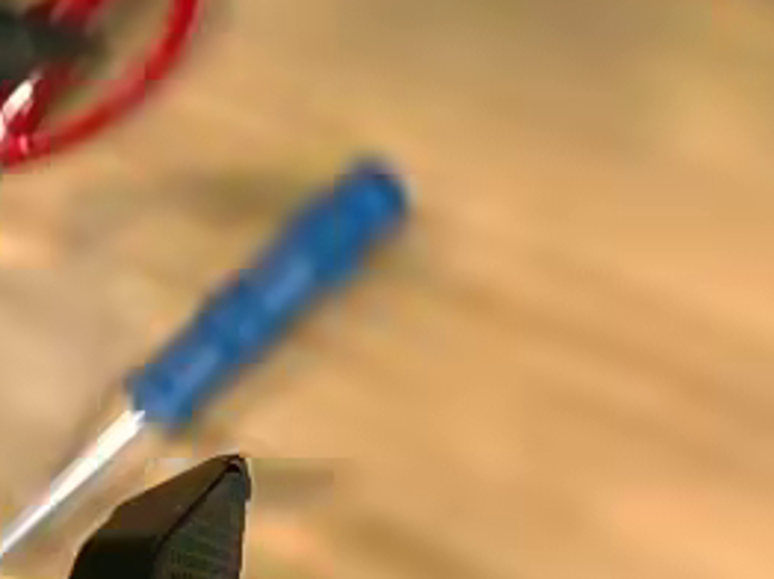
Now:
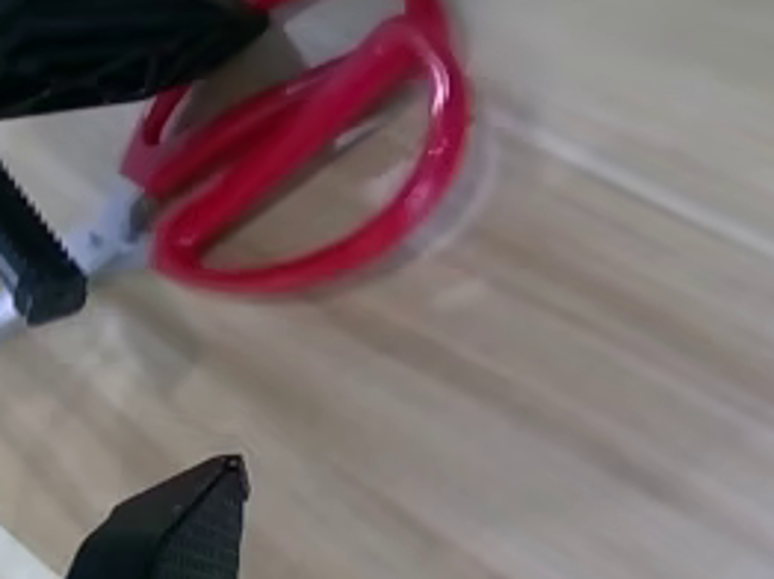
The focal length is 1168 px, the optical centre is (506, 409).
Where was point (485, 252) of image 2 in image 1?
[194, 203]
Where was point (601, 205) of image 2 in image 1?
[284, 170]
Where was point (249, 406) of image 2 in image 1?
out of view
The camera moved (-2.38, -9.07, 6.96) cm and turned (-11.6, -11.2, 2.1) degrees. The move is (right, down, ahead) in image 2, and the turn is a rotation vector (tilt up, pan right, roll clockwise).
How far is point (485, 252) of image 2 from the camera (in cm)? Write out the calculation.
Match in image 1: (194, 203)
Lens distortion: small
Corrected for the turn = (194, 203) rotated by (11.6, 11.2, -2.1) degrees = (407, -34)
Disparity in y = -34 - 252 = -286 px
Pixels from centre = -34 - 409 = -443 px
Depth = (focal length × move down - pixels from centre × move ahead) / disparity = (1168 × (-9.07) - (-443) × 6.96) / (-286) = (-10593.76 - (-3083.28)) / (-286) = -7510.48 / (-286) = 26.3 cm
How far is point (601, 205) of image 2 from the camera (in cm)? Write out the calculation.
Match in image 1: (284, 170)
Lens distortion: small
Corrected for the turn = (284, 170) rotated by (11.6, 11.2, -2.1) degrees = (496, -79)
Disparity in y = -79 - 205 = -284 px
Pixels from centre = -79 - 409 = -488 px
Depth = (focal length × move down - pixels from centre × move ahead) / disparity = (1168 × (-9.07) - (-488) × 6.96) / (-284) = (-10593.76 - (-3396.48)) / (-284) = -7197.28 / (-284) = 25.3 cm
